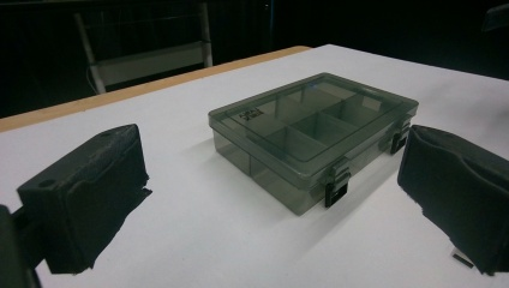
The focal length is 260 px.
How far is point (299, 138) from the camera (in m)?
0.23
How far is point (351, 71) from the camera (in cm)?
52.1
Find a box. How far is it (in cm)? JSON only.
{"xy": [301, 135], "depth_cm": 23.9}
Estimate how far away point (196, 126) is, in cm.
33.9
